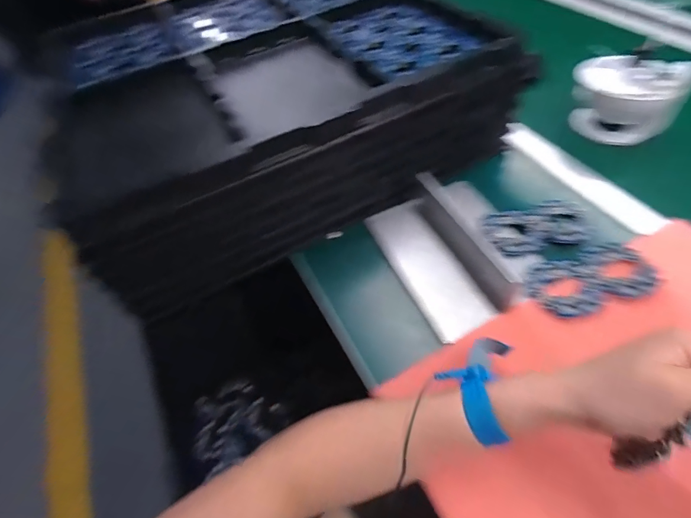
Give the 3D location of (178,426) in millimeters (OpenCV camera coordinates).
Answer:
(-322, 325, 791)

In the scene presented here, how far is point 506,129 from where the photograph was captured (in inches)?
20.66

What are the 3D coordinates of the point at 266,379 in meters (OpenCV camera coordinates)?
(-0.156, 0.240, 0.799)

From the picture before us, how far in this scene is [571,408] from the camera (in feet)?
0.750

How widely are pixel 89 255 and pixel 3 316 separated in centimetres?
121.0

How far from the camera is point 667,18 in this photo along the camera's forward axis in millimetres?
826

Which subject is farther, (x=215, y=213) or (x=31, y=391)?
(x=31, y=391)

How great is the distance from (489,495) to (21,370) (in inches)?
60.12

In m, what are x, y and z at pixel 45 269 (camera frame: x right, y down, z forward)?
(-0.930, 0.029, 1.271)

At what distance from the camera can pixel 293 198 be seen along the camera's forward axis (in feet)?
1.397

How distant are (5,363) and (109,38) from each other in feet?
3.774

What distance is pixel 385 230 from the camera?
459mm

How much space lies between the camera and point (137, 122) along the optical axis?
1.486 ft

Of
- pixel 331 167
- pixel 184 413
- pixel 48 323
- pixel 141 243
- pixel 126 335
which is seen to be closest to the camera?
pixel 141 243

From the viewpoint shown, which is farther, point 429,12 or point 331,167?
point 429,12

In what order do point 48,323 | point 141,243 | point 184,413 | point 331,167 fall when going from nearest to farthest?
point 141,243 < point 331,167 < point 184,413 < point 48,323

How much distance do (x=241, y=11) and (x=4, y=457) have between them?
5.058ft

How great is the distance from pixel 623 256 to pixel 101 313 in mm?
1232

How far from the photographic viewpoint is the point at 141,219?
36.2cm

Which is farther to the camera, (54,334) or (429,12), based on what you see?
(54,334)

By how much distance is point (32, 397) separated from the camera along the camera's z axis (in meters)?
1.346

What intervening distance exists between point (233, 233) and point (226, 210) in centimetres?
3.2

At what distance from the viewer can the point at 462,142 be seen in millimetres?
488
